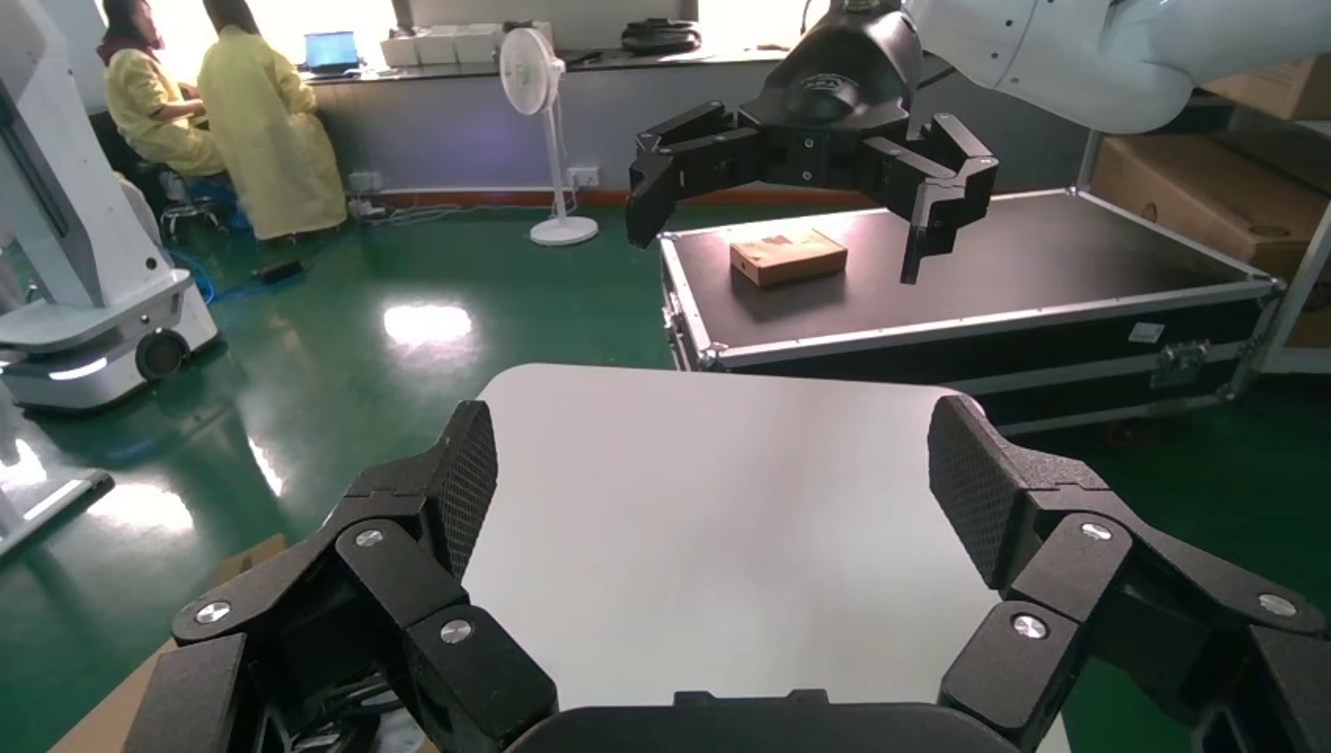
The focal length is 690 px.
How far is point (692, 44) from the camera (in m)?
3.27
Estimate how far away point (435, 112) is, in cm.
357.5
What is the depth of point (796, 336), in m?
1.41
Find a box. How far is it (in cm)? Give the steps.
Pixel: (779, 259)
Edge pixels: (734, 268), (844, 247)
Size in the image = sqrt((844 - 734)^2 + (268 - 247)^2) = 112 px
Actual size: about 27.3 cm
Depth = focal length * actual size / size in the image = 690 * 27.3 / 112 = 168.2 cm
